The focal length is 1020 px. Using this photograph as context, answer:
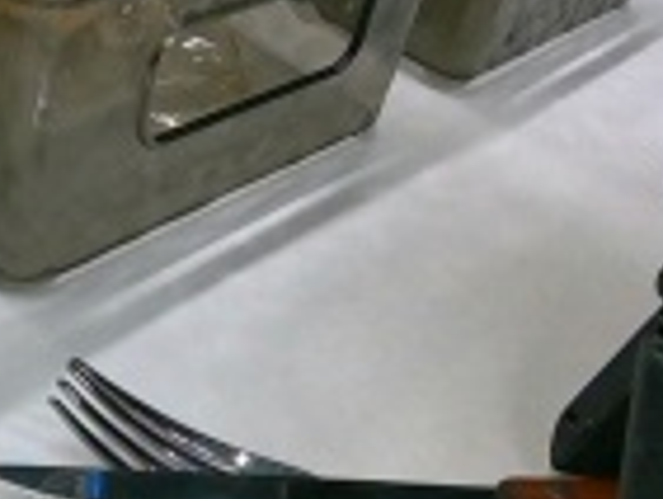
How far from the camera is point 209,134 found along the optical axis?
257 mm

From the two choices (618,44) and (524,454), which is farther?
(618,44)

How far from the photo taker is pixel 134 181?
242mm

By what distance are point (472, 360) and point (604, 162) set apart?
0.403ft

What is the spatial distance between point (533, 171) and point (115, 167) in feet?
0.512

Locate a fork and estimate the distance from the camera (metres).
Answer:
(152,435), 0.206 metres

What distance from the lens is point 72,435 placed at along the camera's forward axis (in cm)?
20.6

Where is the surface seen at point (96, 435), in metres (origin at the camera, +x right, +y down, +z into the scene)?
(-0.048, 0.038, 0.204)

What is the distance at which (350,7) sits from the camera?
0.315 m

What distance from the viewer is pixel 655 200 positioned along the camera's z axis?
0.347 m

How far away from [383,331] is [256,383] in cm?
4.1

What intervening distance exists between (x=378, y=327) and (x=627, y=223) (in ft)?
0.355

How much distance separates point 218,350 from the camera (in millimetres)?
238

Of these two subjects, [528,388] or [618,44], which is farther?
[618,44]

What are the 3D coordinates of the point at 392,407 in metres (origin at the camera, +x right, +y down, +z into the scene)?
(0.013, 0.037, 0.239)

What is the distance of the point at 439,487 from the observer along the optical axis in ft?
0.689

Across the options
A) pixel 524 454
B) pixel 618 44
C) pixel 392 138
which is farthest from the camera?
pixel 618 44

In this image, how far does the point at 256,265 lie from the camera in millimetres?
265
